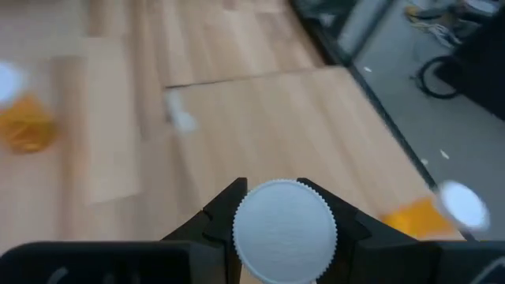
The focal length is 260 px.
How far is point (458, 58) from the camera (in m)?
1.632
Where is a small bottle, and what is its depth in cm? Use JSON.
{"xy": [430, 218], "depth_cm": 16.2}
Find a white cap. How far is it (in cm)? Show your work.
Location: (285, 227)
Edges: (233, 231), (336, 231)
Span in the image = 336 − 233 = 103 px
Real span ≈ 2.7 cm
Depth = focal length × real span / span in the image = 260 × 2.7 / 103 = 6.8 cm
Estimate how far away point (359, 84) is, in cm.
27.8
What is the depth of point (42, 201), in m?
0.202
